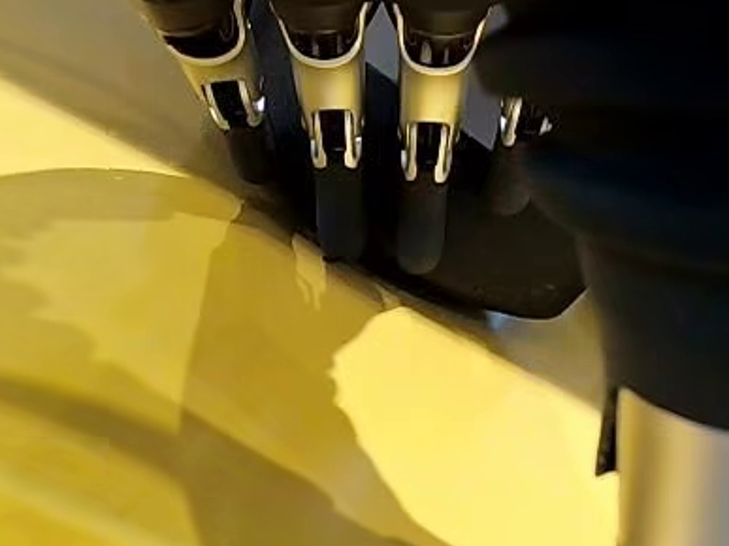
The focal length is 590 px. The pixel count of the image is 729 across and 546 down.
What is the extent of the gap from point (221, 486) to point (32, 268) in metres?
0.05

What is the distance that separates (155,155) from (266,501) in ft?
0.34

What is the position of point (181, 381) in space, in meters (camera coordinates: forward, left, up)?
(0.109, 0.034, -0.020)

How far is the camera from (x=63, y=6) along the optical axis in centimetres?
17.5

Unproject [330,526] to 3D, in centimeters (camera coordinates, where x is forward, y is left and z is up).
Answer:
(9.8, 0.6, -4.3)

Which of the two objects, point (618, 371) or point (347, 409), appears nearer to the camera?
point (618, 371)

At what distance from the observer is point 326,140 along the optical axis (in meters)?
0.15

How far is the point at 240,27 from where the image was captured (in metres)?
0.12

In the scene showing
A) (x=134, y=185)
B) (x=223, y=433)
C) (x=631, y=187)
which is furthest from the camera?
(x=134, y=185)

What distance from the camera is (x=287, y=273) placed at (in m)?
0.16

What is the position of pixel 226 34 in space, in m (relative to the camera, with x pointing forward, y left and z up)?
(0.125, 0.028, 0.048)

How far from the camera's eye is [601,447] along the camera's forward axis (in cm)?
7.5

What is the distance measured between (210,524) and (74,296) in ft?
0.17

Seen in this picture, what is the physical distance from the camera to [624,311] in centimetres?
6.3

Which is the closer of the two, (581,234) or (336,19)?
(581,234)

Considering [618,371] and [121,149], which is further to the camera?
[121,149]

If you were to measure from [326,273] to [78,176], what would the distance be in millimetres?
66

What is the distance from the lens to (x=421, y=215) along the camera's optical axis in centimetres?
16.0

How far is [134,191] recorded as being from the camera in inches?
5.71

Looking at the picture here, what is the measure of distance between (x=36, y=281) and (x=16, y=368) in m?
0.02

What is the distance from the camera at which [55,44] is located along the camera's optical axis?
0.16 metres

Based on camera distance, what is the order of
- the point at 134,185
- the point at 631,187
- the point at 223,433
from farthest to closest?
the point at 134,185 > the point at 223,433 > the point at 631,187

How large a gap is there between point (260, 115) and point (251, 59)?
17mm
